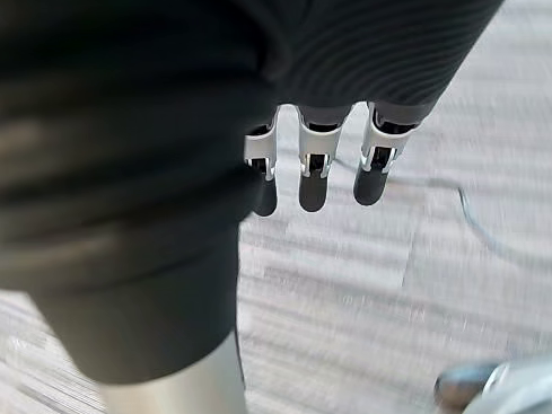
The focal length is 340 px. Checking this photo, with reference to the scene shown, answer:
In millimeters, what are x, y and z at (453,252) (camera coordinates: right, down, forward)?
(281, 72, 527)

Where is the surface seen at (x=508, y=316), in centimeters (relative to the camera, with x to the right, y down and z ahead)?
(34.2, 16.1, 47.7)

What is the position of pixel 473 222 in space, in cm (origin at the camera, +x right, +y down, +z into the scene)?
(31.3, 2.5, 52.8)

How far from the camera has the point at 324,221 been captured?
611 mm

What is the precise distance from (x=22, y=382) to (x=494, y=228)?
1040mm

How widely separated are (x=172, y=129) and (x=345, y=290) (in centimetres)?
55.5

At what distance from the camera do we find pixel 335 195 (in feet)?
2.03

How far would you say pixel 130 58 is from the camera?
0.147 feet

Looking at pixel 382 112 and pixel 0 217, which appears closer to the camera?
pixel 0 217

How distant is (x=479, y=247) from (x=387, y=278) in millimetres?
146

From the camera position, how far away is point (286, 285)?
0.61m

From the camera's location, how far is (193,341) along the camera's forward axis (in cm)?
6.1

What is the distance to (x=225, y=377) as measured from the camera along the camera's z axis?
2.65 inches

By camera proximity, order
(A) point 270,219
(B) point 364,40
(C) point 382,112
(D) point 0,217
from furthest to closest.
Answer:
1. (A) point 270,219
2. (C) point 382,112
3. (B) point 364,40
4. (D) point 0,217

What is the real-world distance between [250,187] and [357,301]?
53.6 centimetres

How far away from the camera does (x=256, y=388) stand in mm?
577

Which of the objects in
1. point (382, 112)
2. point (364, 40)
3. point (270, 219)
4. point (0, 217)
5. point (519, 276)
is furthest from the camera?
point (270, 219)

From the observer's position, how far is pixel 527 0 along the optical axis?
0.58 metres

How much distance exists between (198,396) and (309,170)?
121mm

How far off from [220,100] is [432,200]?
0.57m

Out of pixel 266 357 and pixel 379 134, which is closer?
pixel 379 134

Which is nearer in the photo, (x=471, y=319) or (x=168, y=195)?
(x=168, y=195)

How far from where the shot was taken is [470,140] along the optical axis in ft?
1.85
